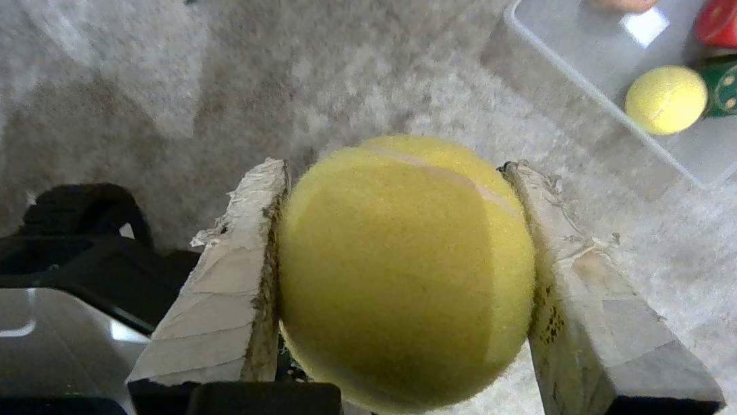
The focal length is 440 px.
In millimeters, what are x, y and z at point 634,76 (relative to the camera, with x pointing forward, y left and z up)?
(446, -273, 135)

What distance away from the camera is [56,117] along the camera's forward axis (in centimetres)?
48.1

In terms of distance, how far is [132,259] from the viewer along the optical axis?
1.093ft

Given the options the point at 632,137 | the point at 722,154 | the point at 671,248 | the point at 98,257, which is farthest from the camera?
the point at 671,248

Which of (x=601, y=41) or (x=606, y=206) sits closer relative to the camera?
(x=601, y=41)

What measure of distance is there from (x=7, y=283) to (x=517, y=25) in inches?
18.25

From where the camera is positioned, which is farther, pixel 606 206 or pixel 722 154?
pixel 606 206

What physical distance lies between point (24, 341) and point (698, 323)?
0.70 metres

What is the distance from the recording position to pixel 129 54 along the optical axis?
17.86 inches

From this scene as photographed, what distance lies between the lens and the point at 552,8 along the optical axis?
1.394 feet

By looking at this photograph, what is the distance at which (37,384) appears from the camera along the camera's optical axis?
30.1 centimetres

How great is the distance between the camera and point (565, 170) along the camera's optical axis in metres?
0.48

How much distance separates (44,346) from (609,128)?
0.54m

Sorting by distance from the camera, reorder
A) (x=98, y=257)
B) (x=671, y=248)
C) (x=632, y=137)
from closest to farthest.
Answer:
(x=98, y=257) → (x=632, y=137) → (x=671, y=248)

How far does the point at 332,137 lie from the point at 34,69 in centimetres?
33.7

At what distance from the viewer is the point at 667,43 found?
1.425ft

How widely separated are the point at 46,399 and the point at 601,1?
0.56m

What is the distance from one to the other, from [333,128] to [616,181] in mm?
323

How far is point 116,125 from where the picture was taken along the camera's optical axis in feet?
1.58

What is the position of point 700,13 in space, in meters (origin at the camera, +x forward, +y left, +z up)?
(0.419, -0.321, 0.188)

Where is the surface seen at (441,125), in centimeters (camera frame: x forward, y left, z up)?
(47.1, -7.9, 8.9)

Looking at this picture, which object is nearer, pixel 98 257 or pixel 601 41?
pixel 98 257

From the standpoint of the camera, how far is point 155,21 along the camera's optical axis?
44.1 cm
